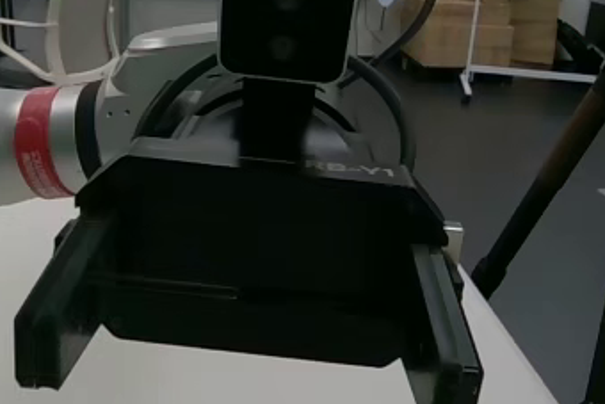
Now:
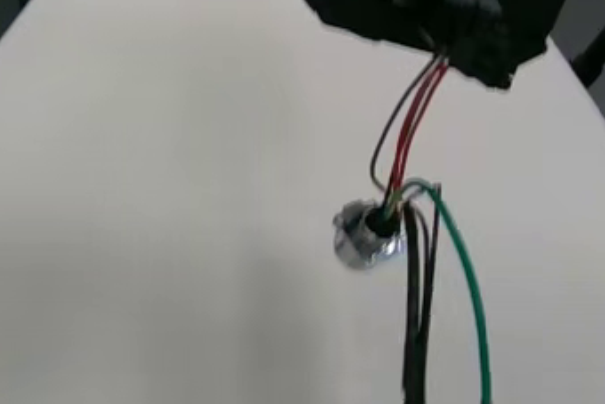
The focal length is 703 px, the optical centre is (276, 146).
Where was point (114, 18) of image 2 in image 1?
[7, 264]
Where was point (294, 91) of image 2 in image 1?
hidden
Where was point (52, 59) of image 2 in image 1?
out of view
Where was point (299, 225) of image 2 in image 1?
out of view
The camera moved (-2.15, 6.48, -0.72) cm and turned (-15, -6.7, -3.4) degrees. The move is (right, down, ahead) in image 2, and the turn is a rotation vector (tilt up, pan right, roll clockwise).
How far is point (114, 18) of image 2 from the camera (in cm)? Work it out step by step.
In image 1: (7, 264)
Lens distortion: small
Corrected for the turn = (7, 264) rotated by (15, 6.7, 3.4) degrees = (98, 65)
Shift in y = 65 - 18 = 47 px
Pixels from centre = 65 - 146 = -81 px
Depth = (focal length × move down - pixels from centre × move ahead) / shift = (703 × 6.48 - (-81) × (-0.72)) / 47 = (4555.44 - 58.32) / 47 = 4497.12 / 47 = 95.7 cm
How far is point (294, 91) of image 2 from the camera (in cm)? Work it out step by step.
In image 1: hidden, so can't triangulate
Depth ≈ 81.2 cm
